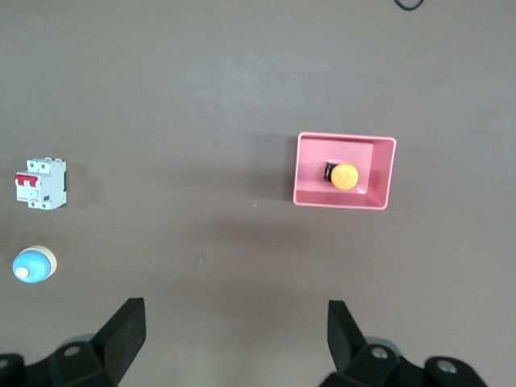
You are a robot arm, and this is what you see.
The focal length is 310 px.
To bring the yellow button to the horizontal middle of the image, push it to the left.
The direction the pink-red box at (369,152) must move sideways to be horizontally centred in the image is left.
